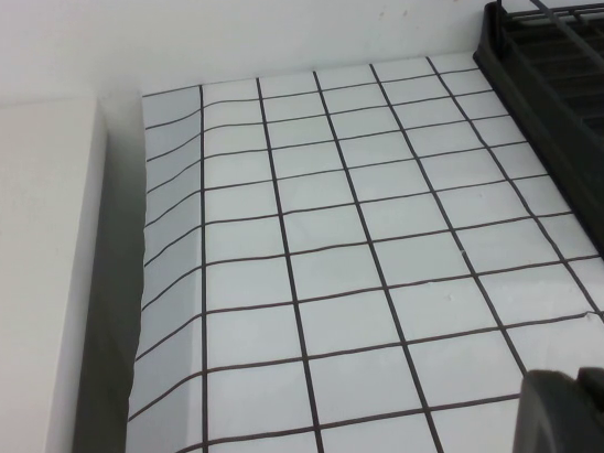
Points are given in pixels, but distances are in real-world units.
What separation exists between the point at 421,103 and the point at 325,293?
0.239 meters

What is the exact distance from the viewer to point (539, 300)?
366 mm

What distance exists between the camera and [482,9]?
0.598 m

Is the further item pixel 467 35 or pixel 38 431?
pixel 467 35

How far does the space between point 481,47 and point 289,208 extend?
265mm

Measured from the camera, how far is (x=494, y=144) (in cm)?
49.6

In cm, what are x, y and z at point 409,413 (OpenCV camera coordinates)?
(5.1, 8.9, 31.4)

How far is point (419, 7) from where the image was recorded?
1.928ft

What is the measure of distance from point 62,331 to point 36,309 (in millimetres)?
27

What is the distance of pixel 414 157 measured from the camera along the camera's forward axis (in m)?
0.492

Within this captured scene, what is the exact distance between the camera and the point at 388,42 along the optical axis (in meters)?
0.603

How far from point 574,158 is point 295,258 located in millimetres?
193

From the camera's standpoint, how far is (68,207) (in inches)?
18.57

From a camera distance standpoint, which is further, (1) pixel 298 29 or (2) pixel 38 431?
(1) pixel 298 29

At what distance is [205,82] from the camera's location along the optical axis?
0.601 meters

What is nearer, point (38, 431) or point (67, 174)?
point (38, 431)

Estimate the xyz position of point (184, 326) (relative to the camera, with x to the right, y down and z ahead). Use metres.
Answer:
(-0.065, 0.056, 0.374)

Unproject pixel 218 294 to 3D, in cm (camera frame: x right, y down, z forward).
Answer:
(-4.8, 4.0, 39.0)

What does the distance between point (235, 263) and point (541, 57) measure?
0.331 m

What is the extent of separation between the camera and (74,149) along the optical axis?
0.534 metres

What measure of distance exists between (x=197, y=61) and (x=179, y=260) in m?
0.236
